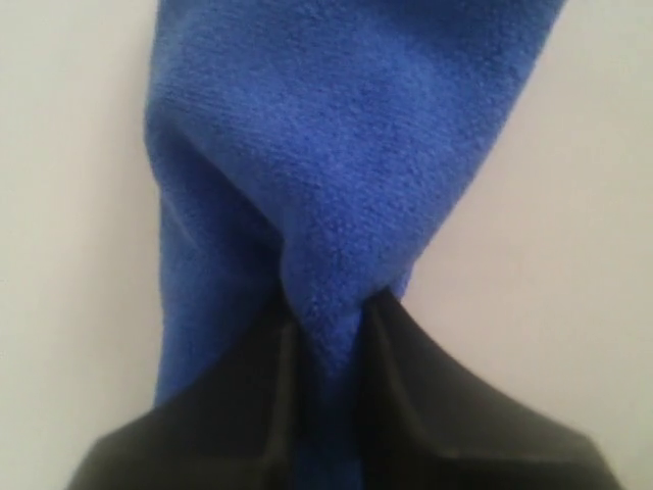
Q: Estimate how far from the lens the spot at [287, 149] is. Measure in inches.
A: 3.8 inches or so.
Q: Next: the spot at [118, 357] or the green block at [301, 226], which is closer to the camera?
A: I can't see the green block here.
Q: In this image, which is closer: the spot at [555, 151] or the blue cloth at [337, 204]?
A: Looks like the blue cloth at [337, 204].
